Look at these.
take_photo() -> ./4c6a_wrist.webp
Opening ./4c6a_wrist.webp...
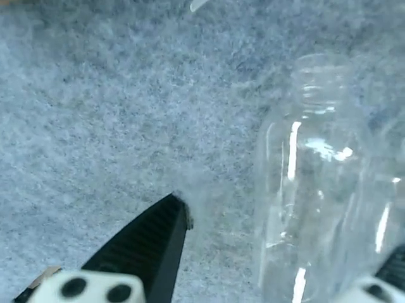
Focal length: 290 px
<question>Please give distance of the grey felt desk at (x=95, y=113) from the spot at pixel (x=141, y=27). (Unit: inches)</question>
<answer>I'd say 1.9in.</answer>
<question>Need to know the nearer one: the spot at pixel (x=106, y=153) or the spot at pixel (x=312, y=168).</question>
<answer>That would be the spot at pixel (x=312, y=168).</answer>
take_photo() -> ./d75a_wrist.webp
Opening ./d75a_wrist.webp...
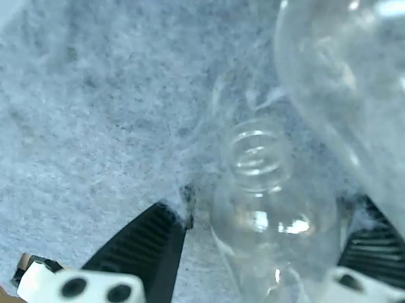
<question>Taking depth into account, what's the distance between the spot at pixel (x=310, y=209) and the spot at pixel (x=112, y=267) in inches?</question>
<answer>About 2.9in.</answer>
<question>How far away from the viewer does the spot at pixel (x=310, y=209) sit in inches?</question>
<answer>That's 4.3in.</answer>
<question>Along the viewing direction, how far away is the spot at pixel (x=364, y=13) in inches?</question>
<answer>Approximately 2.8in.</answer>
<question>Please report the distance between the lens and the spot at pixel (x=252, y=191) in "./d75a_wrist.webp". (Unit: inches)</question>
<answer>The camera is 4.4in from the spot at pixel (x=252, y=191) in "./d75a_wrist.webp".</answer>
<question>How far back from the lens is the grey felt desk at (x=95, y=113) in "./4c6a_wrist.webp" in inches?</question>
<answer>About 5.4in from the camera.</answer>
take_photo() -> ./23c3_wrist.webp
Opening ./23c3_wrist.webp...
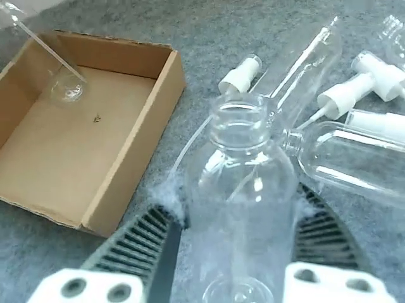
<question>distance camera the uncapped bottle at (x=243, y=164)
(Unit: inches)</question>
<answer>Roughly 4.4in from the viewpoint.</answer>
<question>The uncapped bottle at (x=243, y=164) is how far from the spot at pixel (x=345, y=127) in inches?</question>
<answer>Looks like 5.7in.</answer>
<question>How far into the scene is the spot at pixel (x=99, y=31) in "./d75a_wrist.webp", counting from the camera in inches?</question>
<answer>Its depth is about 3.7in.</answer>
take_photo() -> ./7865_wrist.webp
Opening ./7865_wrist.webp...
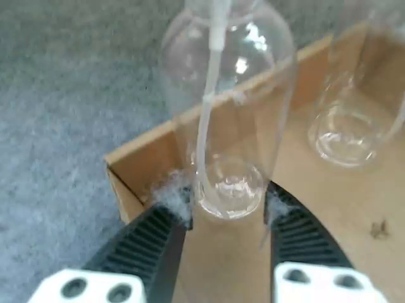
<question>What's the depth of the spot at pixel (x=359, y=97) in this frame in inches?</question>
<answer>The spot at pixel (x=359, y=97) sits about 6.6in away.</answer>
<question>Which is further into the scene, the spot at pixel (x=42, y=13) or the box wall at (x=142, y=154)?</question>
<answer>The spot at pixel (x=42, y=13) is further away.</answer>
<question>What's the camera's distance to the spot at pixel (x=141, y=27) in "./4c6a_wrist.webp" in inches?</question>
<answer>Somewhere near 4.5in.</answer>
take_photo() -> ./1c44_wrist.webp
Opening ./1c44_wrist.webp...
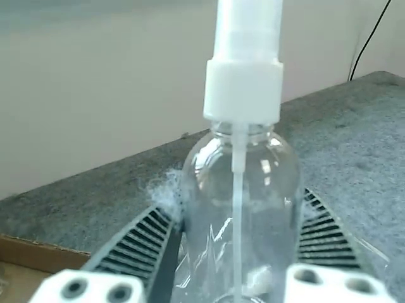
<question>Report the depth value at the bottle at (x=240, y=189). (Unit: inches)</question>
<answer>Maybe 3.8in.</answer>
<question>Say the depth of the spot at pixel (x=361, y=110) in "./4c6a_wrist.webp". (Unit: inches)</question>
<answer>The spot at pixel (x=361, y=110) in "./4c6a_wrist.webp" sits about 4.7in away.</answer>
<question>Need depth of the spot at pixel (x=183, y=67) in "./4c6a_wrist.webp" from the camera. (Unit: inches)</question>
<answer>The depth is 4.7in.</answer>
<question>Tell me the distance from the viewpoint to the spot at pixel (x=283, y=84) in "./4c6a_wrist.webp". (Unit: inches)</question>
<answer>Approximately 4.6in.</answer>
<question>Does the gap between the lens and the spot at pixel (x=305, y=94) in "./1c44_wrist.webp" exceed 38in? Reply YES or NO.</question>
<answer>NO</answer>
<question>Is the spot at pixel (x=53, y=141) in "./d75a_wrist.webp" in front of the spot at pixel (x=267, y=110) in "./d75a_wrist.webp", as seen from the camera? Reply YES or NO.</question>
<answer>NO</answer>
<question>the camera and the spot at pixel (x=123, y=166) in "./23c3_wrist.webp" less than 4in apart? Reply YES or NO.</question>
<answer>NO</answer>
